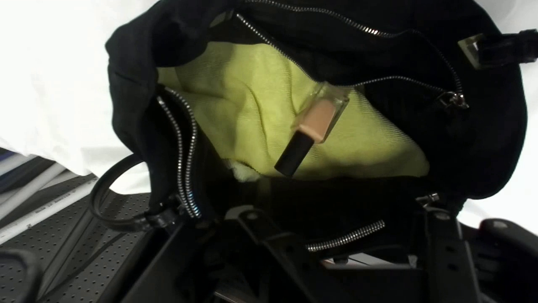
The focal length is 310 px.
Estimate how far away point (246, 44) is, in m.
0.242
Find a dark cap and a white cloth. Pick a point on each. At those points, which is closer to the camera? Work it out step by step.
Dark cap: pixel (301, 142), depth ≈ 26.0 cm
White cloth: pixel (55, 30), depth ≈ 32.4 cm
Compare the depths: 26.0 < 32.4
Closer to the camera: dark cap
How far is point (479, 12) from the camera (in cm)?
18.2
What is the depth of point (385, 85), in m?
0.257
